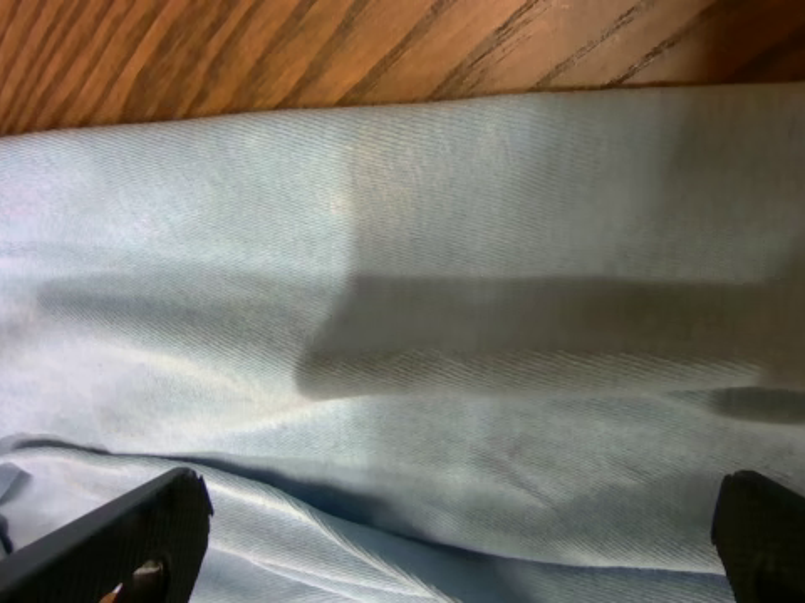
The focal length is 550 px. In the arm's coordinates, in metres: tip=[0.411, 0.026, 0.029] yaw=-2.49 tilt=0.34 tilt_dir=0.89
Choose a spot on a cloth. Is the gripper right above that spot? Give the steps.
Cloth: pixel (468, 317)
Spot straight below the gripper: (511, 381)
Offset right in the image ≈ -0.011 m
Offset up in the image ≈ 0.015 m
Image right, in the arm's axes = (cos(yaw), sin(yaw)) = (cos(-2.49), sin(-2.49)) = (-0.795, -0.606)
Image up, in the arm's axes = (-sin(yaw), cos(yaw)) = (0.606, -0.795)
Move = offset right * image right + offset up * image up = -0.011 * (-0.795, -0.606) + 0.015 * (0.606, -0.795) = (0.018, -0.005) m
Target = tip + move = (0.411, 0.026) + (0.018, -0.005) = (0.429, 0.021) m
Length of the move = sqrt(0.018^2 + (-0.005)^2) = 0.019 m
Lined up (within 0.02 m)? 0.019 < 0.02, so yes
